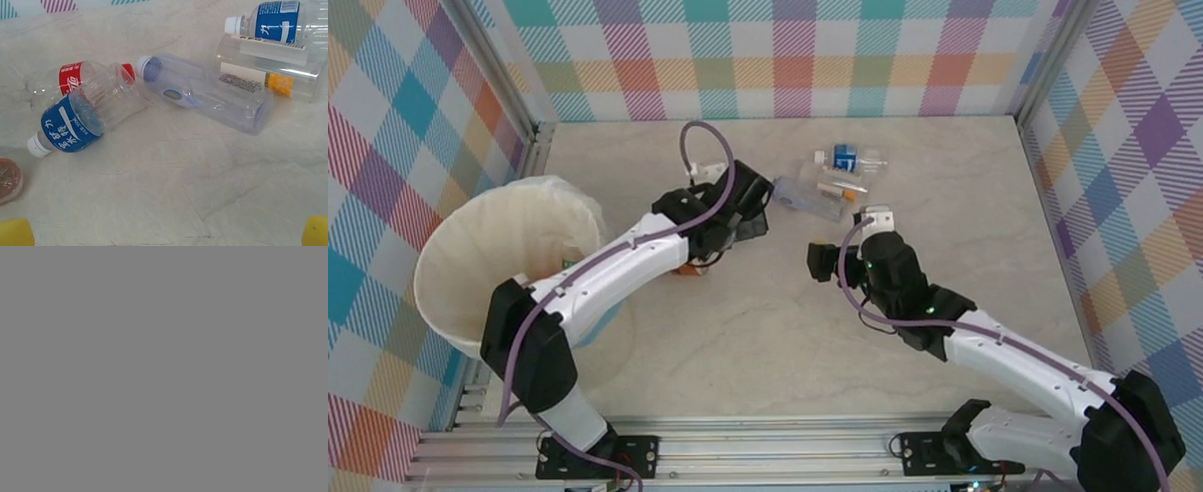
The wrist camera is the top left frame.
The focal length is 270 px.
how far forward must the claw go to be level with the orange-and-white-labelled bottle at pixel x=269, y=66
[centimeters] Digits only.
23.0
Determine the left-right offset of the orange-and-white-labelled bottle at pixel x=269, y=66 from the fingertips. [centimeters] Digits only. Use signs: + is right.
11.5
